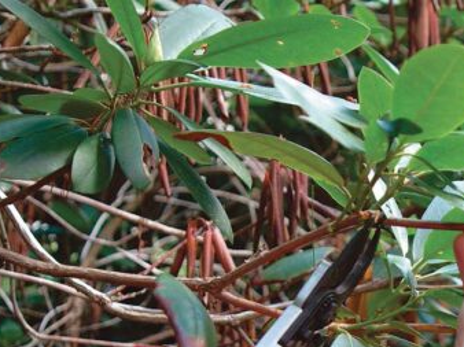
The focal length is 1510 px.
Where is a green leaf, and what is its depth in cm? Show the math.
Location: (279, 41)
Opposite edges: (179, 54), (368, 32)
Size in pixels = √((368 - 179)² + (54 - 32)²) = 190 px
True size ≈ 13.4 cm
Depth = focal length · true size / size in pixels = 1510 · 13.4 / 190 = 106.5 cm
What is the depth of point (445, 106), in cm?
89.5
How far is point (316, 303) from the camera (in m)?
0.951
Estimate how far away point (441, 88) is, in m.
0.888
